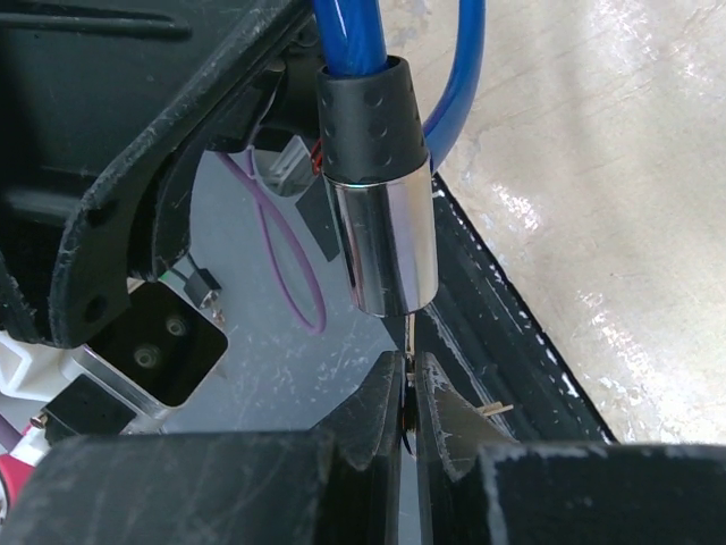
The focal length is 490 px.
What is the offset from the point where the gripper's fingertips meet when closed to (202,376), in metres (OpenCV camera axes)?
(-0.072, 0.010, 0.039)

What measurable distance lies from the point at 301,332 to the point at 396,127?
39.6cm

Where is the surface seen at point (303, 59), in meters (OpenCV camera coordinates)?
(-0.044, -0.160, 0.378)

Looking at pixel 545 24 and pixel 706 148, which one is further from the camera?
pixel 545 24

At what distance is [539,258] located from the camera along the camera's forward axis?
33.1 centimetres

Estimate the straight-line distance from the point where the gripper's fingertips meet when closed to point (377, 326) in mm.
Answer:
274

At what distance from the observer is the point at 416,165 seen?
0.342ft

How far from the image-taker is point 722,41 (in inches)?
9.88

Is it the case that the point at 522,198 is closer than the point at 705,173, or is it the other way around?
the point at 705,173

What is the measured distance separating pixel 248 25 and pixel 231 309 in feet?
1.56

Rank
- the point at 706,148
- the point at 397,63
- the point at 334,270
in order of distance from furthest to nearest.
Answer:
the point at 334,270 → the point at 706,148 → the point at 397,63

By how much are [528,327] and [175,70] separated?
29.6 cm

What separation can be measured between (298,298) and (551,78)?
0.949ft

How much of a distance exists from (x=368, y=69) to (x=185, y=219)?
87 mm

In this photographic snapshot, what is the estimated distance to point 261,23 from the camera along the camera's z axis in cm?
9.0

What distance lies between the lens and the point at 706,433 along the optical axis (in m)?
0.28

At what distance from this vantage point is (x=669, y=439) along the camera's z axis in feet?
0.95

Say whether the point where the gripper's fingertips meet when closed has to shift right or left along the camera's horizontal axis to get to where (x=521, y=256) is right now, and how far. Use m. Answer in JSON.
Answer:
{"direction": "right", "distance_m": 0.098}

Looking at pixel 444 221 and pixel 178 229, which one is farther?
pixel 444 221

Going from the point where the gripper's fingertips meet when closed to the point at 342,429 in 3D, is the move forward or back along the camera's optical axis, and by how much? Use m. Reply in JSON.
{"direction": "back", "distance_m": 0.065}

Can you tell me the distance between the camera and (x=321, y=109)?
10.3 centimetres

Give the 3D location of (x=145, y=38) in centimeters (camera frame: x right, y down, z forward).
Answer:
(-4.0, -4.4, 9.7)

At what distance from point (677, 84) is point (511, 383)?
0.723ft

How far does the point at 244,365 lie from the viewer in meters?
0.54

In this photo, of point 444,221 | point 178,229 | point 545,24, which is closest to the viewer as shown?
point 178,229

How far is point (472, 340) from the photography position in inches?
14.44

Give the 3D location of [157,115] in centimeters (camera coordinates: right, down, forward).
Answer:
(-4.1, -3.1, 10.3)
